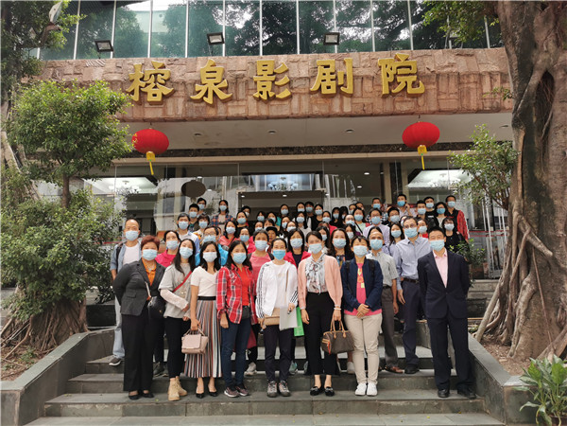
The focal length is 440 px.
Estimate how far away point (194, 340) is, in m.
4.375
